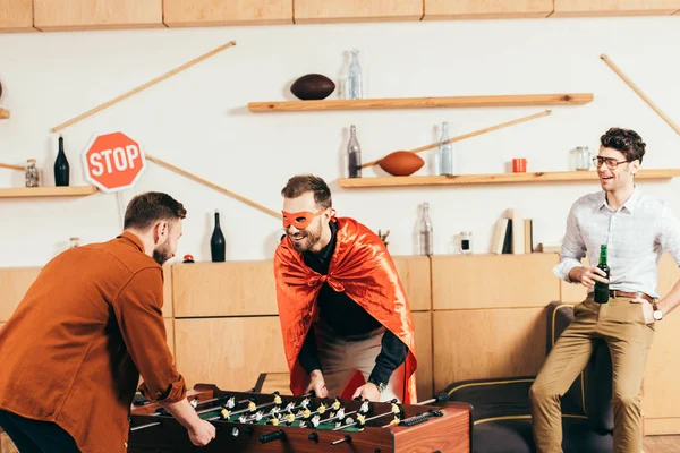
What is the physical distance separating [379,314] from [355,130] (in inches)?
75.4

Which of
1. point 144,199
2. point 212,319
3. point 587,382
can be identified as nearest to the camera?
point 144,199

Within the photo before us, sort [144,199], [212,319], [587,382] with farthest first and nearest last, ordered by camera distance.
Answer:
[212,319], [587,382], [144,199]

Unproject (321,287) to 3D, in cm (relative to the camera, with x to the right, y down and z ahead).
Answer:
(-8, 25, 336)

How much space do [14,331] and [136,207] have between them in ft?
1.65

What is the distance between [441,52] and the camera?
5023 mm

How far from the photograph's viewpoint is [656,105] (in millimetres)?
5027

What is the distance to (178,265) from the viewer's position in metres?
4.75

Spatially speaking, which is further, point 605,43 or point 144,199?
point 605,43

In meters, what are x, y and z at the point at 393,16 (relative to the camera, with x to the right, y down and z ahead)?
(0.32, -1.25, 4.88)

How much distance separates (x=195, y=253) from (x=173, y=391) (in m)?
2.73

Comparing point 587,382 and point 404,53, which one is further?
point 404,53

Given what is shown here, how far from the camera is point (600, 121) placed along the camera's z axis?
505 centimetres

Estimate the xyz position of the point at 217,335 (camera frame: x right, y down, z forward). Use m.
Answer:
(-0.71, 0.63, 4.73)

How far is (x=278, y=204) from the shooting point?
199 inches

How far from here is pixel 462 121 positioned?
199 inches

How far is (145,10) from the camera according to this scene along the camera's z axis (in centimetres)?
487

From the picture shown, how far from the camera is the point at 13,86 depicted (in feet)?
16.6

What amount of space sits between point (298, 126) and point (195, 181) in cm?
72

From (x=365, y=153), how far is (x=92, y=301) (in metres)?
2.93

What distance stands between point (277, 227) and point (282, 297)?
5.53 feet

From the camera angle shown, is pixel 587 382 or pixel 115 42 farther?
pixel 115 42

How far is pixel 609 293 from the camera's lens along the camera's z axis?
360 cm
